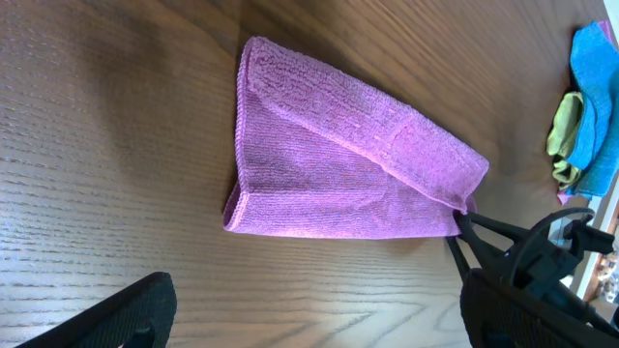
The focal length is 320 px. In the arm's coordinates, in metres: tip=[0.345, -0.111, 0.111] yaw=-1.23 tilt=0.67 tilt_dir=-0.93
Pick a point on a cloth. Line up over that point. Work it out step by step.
Cloth: pixel (355, 172)
Going straight down, the gripper lands at: (188, 186)
Error right in the picture ~ 0.125 m
Error up in the picture ~ -0.008 m, after correcting for the viewing angle (in raw pixels, the point is above the landing spot)
Picture right, in the arm's axes = (cos(yaw), sin(yaw)) = (cos(-1.23), sin(-1.23)) = (0.334, -0.942)
Picture up, in the arm's axes = (-sin(yaw), cos(yaw)) = (0.942, 0.334)
Move = error right * picture right + error up * picture up = 0.125 * (0.334, -0.942) + (-0.008) * (0.942, 0.334) = (0.034, -0.120) m
Target = tip + move = (0.345, -0.111) + (0.034, -0.120) = (0.379, -0.231) m
Length of the move = sqrt(0.034**2 + (-0.120)**2) = 0.125 m
Lined up already (within 0.02 m)? 0.125 >= 0.02, so no
